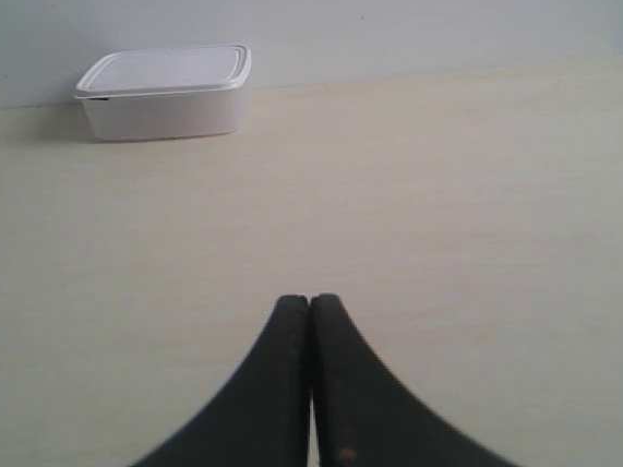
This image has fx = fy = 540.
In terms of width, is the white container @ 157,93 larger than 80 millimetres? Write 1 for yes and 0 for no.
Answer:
1
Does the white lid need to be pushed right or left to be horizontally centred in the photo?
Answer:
Right.
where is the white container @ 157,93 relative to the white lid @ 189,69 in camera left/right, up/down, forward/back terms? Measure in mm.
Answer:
26 millimetres to the left / 35 millimetres down / 40 millimetres back.
